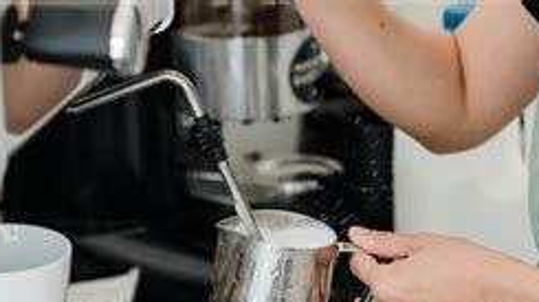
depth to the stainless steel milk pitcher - 1.36 m
